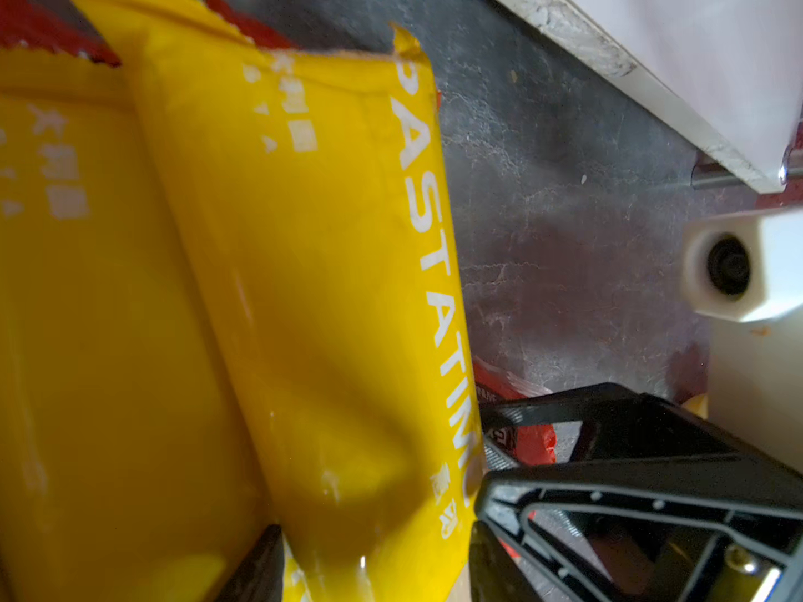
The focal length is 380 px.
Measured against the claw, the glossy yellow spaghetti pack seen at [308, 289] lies left.
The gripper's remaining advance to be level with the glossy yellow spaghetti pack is 1.2 centimetres.
